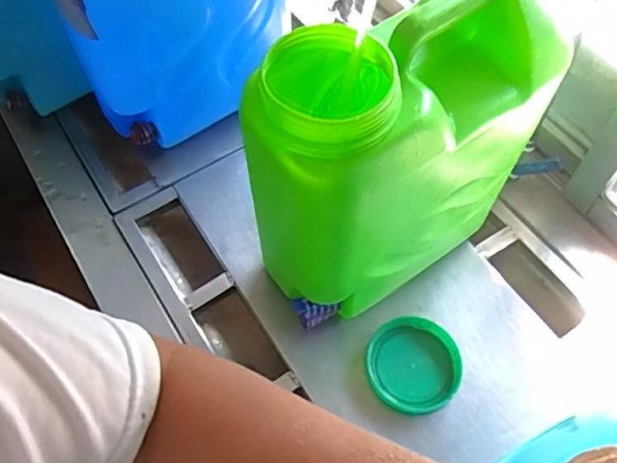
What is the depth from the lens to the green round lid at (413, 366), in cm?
75.3
